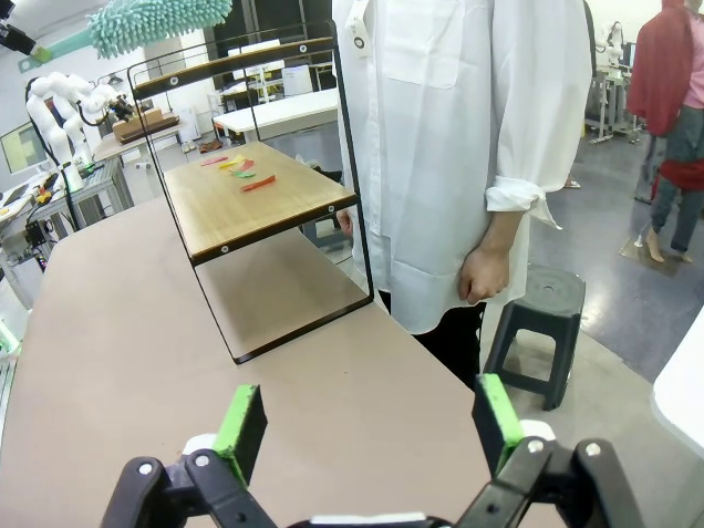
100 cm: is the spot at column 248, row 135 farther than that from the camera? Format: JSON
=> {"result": true}
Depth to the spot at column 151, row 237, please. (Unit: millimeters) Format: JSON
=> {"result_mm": 845}
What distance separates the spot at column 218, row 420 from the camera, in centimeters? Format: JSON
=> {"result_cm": 40.6}
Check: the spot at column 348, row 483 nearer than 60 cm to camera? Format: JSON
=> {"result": true}
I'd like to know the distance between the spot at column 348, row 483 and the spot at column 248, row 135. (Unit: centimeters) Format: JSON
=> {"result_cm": 179.5}
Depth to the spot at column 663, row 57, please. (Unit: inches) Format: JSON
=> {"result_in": 48.2}
